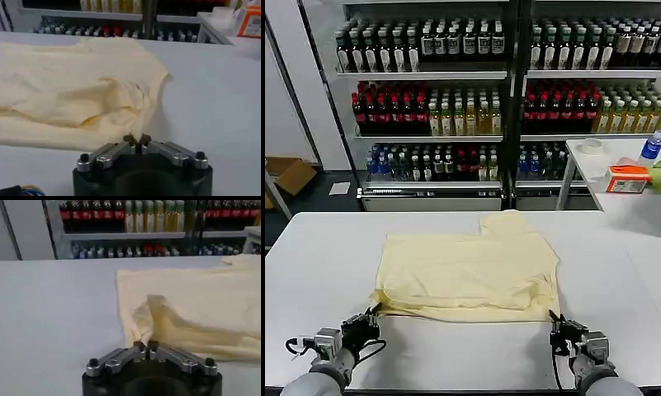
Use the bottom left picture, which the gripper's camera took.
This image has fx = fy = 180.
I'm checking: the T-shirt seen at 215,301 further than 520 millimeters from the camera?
no
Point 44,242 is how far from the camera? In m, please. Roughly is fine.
It's 1.86 meters away.
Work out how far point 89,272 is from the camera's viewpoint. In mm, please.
I'd estimate 473 millimeters.
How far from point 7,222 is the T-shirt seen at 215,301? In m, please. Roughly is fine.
Best guess: 2.08 meters.
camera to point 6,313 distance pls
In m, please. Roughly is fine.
Close to 0.31 meters.
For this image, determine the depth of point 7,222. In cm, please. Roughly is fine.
I'd say 174 centimeters.
